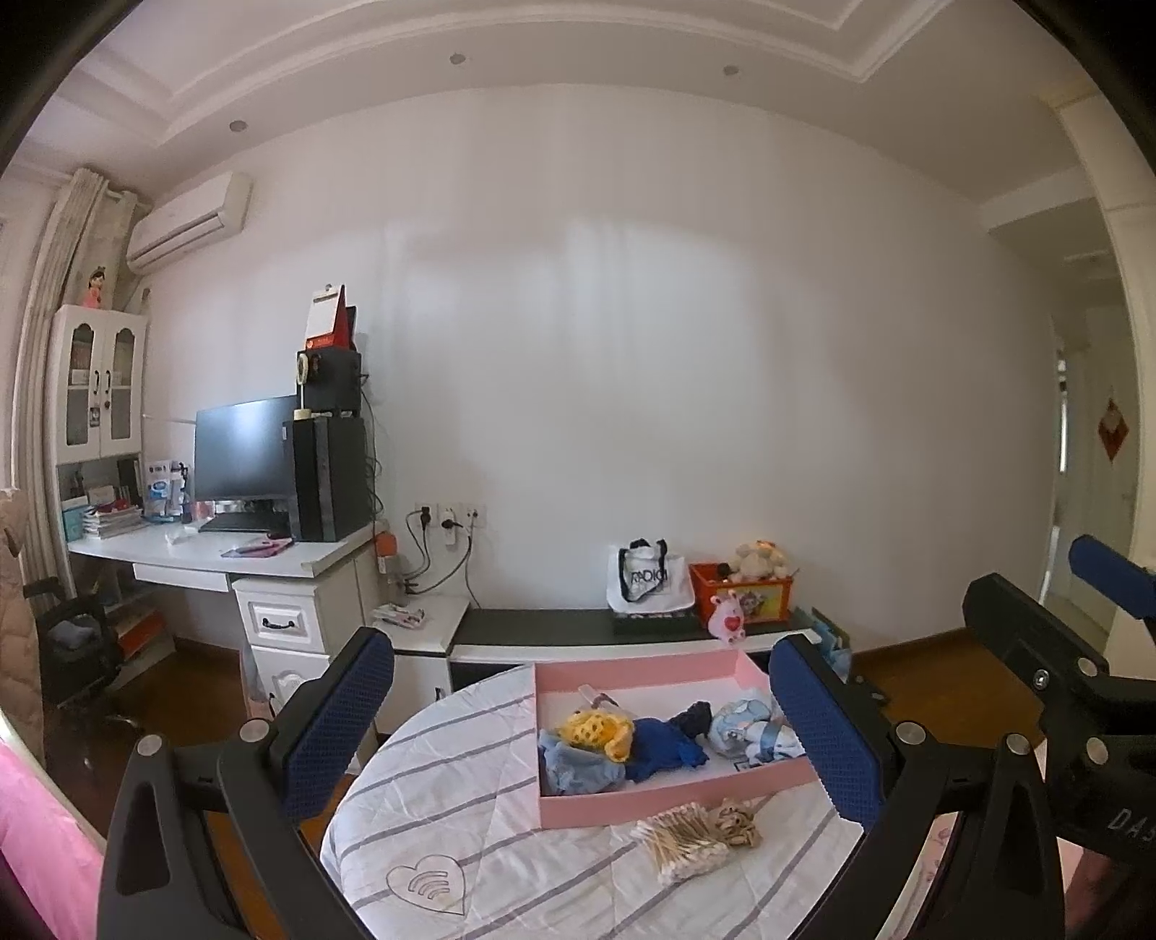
**Does the pink tray near (x=660, y=687) lie closer to the camera than the pink plush near (x=724, y=625), or farther from it?**
closer

**If the pink tray near (x=660, y=687) marks the destination, how far should the striped cloth near (x=431, y=847) travel left/right, up/down and forward/back as the camera sees it? I need it in millimetres.**
227 millimetres right; 42 millimetres up; 277 millimetres forward

**If the robot picked up the pink tray near (x=660, y=687) and carried it to the light blue cloth near (x=576, y=771), would that object end up farther from the camera or closer to it than where it started?**
closer

